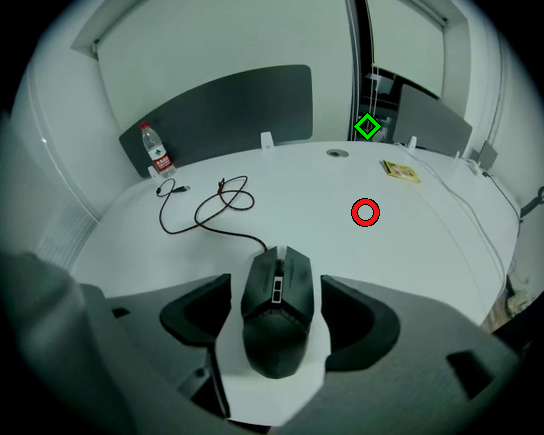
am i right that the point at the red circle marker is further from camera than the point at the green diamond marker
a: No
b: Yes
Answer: a: No
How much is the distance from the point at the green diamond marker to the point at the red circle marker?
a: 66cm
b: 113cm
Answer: a: 66cm
